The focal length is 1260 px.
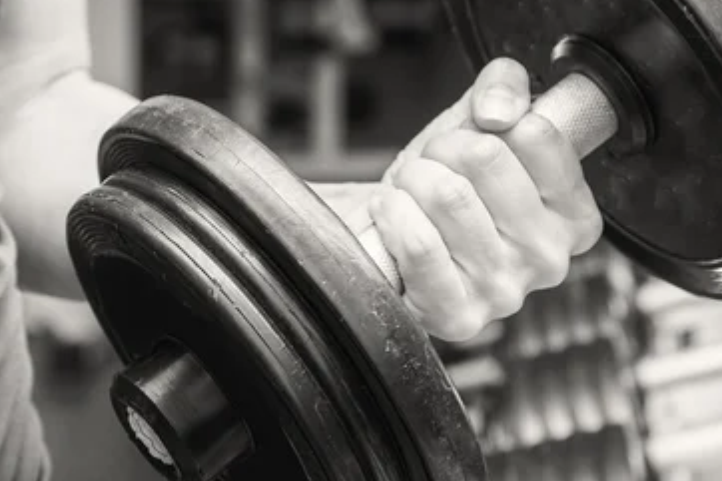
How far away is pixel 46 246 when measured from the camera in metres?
0.80

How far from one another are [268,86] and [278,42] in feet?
0.66

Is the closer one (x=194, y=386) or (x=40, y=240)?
(x=194, y=386)

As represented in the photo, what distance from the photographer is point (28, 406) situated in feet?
2.48

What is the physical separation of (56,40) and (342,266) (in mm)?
339

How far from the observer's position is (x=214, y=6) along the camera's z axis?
5341mm

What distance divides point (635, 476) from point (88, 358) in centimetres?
242

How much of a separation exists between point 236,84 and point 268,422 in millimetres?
4315

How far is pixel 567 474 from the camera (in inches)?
53.4

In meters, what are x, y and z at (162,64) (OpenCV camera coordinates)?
(-0.77, -0.68, 4.87)

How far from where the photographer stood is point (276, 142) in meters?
4.94

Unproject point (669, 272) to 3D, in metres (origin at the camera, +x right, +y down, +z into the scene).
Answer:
(0.19, 0.02, 0.77)

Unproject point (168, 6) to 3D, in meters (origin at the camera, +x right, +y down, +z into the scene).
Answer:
(-0.84, -1.02, 5.48)

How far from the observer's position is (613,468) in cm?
134

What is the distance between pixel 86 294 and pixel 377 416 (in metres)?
0.23

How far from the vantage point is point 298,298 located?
1.83ft

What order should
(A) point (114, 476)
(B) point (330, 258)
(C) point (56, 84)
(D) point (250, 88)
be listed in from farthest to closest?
(D) point (250, 88) → (A) point (114, 476) → (C) point (56, 84) → (B) point (330, 258)

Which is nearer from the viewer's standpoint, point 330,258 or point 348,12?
point 330,258

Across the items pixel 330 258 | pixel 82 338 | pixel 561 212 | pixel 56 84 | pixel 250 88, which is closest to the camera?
pixel 330 258

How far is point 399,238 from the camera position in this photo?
0.61 m

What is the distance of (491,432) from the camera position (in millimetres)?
1595

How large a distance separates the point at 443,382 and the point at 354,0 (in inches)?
172

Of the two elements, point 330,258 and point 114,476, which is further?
point 114,476
